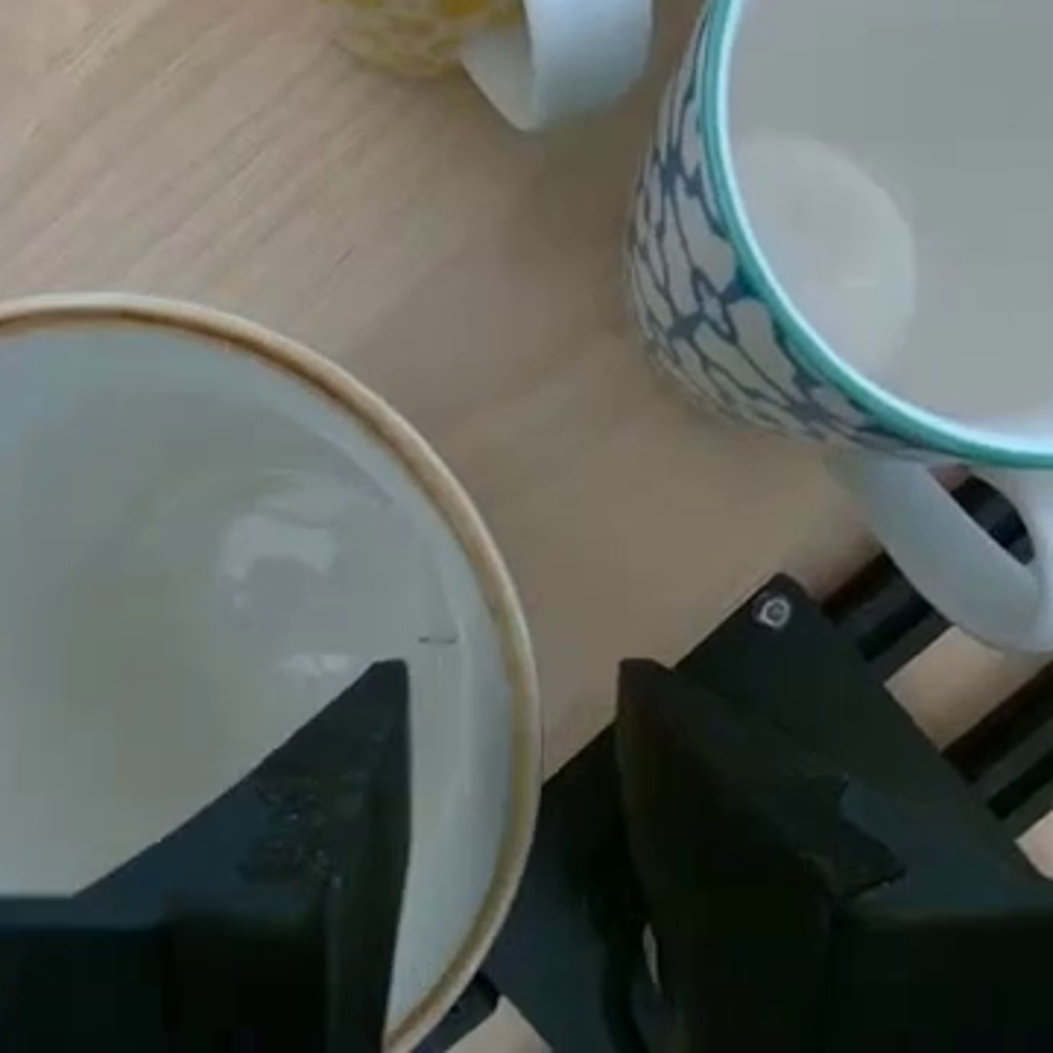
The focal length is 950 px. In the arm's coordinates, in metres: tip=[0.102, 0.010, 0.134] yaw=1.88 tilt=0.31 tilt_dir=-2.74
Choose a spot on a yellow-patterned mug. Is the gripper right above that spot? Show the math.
Yellow-patterned mug: at (554, 54)
Going straight down, the gripper lands at: (497, 591)
Error right in the image ≈ 0.003 m
Error up in the image ≈ 0.081 m
Image right, in the arm's axes = (cos(yaw), sin(yaw)) = (cos(1.88), sin(1.88)) = (-0.304, 0.953)
Image up, in the arm's axes = (-sin(yaw), cos(yaw)) = (-0.953, -0.304)
Move = error right × image right + error up × image up = 0.003 × (-0.304, 0.953) + 0.081 × (-0.953, -0.304) = (-0.078, -0.022) m
Target = tip + move = (0.102, 0.010) + (-0.078, -0.022) = (0.024, -0.012) m
Distance to move = √((-0.078)² + (-0.022)²) = 0.081 m
Lined up (within 0.02 m)? 0.081 ≥ 0.02, so no
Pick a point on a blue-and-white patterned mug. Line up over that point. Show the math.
Blue-and-white patterned mug: at (881, 203)
Going straight down, the gripper lands at: (497, 591)
Error right in the image ≈ 0.085 m
Error up in the image ≈ 0.087 m
Image right, in the arm's axes = (cos(yaw), sin(yaw)) = (cos(1.88), sin(1.88)) = (-0.304, 0.953)
Image up, in the arm's axes = (-sin(yaw), cos(yaw)) = (-0.953, -0.304)
Move = error right × image right + error up × image up = 0.085 × (-0.304, 0.953) + 0.087 × (-0.953, -0.304) = (-0.109, 0.055) m
Target = tip + move = (0.102, 0.010) + (-0.109, 0.055) = (-0.007, 0.065) m
Distance to move = √((-0.109)² + 0.055²) = 0.122 m
Lined up before the move (within 0.02 m)? 0.122 ≥ 0.02, so no
